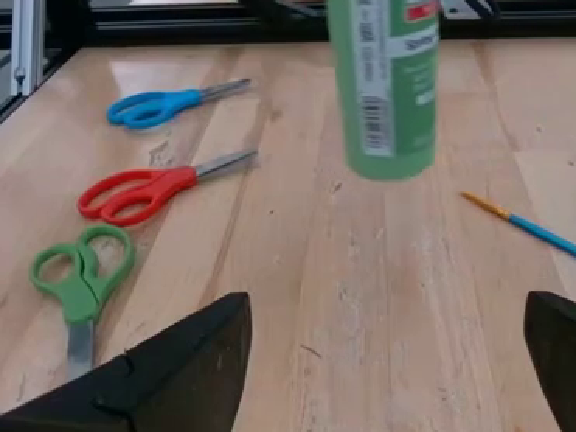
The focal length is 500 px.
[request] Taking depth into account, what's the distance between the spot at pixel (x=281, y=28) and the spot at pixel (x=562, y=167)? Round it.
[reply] Roughly 33 cm
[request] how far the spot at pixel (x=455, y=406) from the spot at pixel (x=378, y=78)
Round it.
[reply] Roughly 15 cm
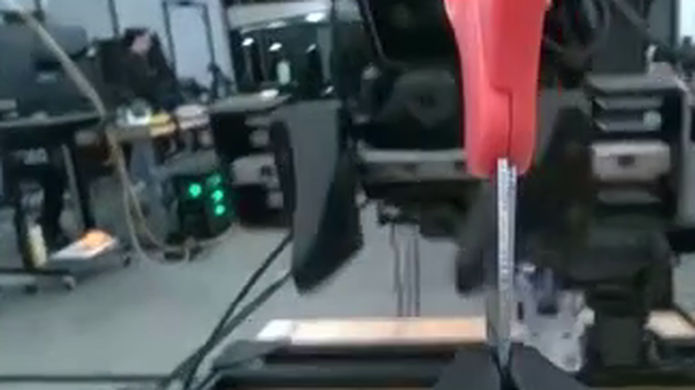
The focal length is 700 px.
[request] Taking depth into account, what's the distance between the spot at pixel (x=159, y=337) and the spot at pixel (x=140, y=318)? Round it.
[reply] Roughly 35 cm
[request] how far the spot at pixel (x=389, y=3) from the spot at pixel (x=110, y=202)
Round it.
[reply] Roughly 459 cm
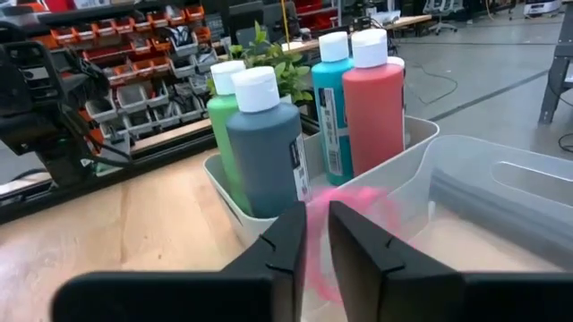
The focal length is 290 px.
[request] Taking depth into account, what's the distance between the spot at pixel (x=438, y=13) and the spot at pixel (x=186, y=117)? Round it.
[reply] Roughly 559 cm
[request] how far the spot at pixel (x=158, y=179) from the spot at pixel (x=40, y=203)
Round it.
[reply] Roughly 17 cm
